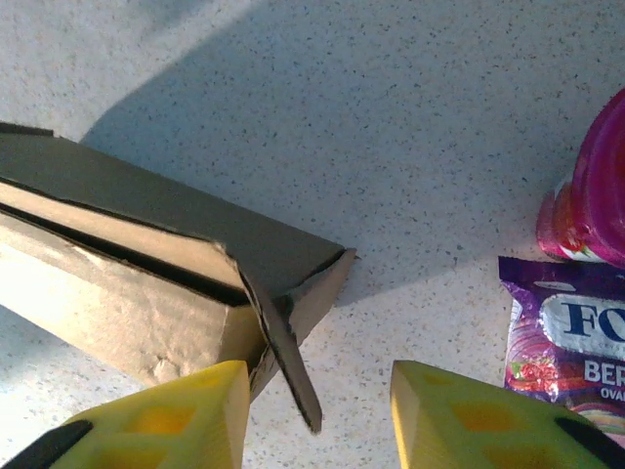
**Question:** what's the in-plane offset to the pink bottle seen at column 597, row 186 from the tool tip's line
I need it in millimetres.
**Answer:** 129 millimetres to the right and 16 millimetres up

**Question:** What is the remaining forward travel for the fingers to reach the pink bottle seen at column 597, row 186 in millimetres?
**Answer:** around 100 millimetres

